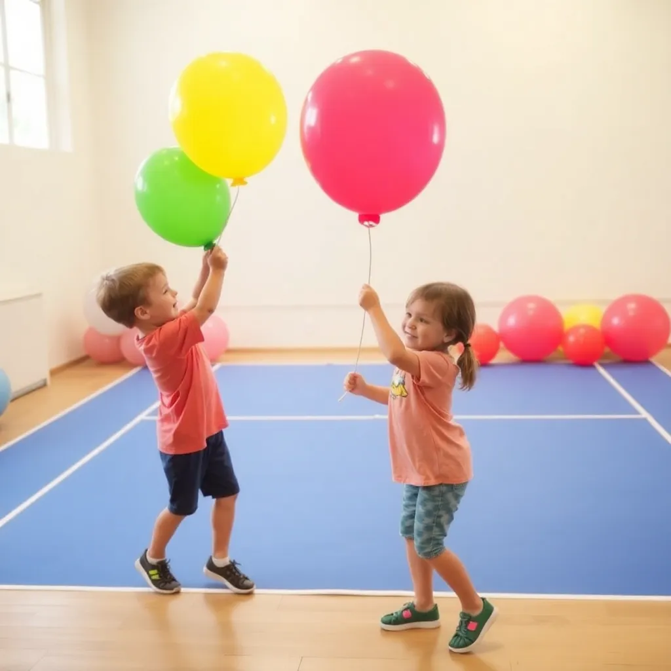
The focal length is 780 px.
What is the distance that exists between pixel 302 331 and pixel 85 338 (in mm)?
1755

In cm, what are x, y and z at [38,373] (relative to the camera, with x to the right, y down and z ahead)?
(-203, 26, 532)

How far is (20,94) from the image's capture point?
578 centimetres

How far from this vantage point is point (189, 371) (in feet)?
7.93

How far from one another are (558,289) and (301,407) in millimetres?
2688

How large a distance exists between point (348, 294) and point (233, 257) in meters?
1.02

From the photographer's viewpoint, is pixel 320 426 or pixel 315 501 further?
pixel 320 426

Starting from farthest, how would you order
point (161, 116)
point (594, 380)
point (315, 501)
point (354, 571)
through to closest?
point (161, 116) > point (594, 380) > point (315, 501) > point (354, 571)

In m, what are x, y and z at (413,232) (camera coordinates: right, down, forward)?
(0.64, -0.84, 6.37)

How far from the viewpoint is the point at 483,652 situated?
2.13 m

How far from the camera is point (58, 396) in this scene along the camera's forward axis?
5141mm

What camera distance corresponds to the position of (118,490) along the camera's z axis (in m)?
3.42

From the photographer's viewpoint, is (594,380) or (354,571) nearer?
(354,571)

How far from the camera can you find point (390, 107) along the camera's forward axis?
2168mm

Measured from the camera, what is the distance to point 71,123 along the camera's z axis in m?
6.22

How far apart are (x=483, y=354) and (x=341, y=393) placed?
1181 millimetres

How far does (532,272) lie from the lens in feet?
20.7

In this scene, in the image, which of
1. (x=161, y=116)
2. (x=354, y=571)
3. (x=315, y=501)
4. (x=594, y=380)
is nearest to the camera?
(x=354, y=571)

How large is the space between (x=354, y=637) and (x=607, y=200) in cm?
489

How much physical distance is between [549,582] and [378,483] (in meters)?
1.06

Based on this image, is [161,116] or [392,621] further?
[161,116]

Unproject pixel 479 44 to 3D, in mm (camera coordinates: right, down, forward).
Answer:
(1133, -2293, 6125)

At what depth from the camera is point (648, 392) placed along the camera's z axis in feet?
15.8
